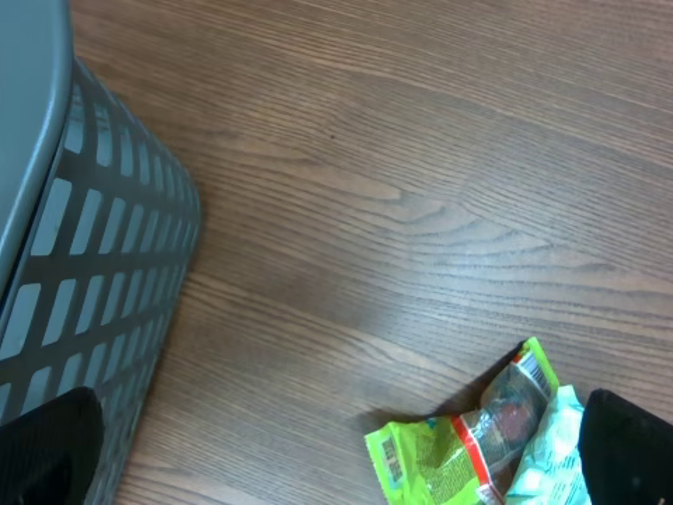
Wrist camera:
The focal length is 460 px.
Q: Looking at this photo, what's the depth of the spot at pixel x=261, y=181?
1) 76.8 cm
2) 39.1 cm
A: 2
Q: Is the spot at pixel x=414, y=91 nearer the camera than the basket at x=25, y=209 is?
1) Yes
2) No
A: 2
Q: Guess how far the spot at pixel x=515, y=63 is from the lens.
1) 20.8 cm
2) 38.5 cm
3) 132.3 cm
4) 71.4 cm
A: 2
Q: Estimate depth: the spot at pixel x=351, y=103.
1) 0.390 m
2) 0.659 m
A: 1
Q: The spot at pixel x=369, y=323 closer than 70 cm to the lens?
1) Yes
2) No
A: 1
